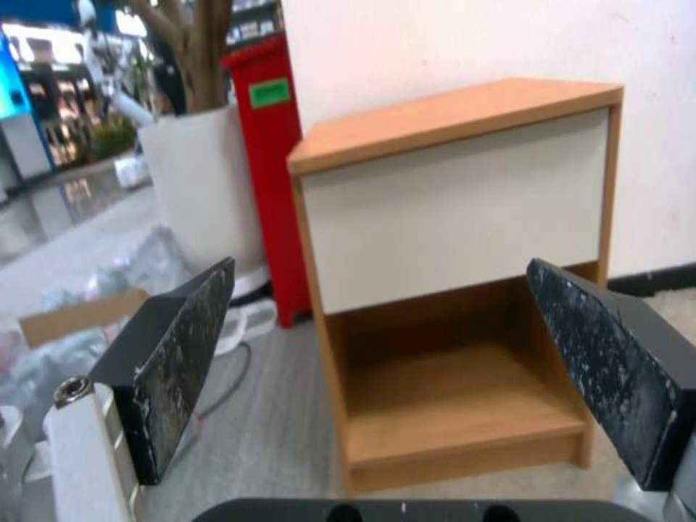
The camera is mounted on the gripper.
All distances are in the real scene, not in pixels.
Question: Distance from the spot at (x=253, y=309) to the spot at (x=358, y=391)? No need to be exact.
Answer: about 58 centimetres

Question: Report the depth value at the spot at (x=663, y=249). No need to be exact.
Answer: about 84 centimetres

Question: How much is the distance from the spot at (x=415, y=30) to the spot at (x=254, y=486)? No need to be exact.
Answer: about 72 centimetres

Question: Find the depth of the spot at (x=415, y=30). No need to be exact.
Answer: about 69 centimetres

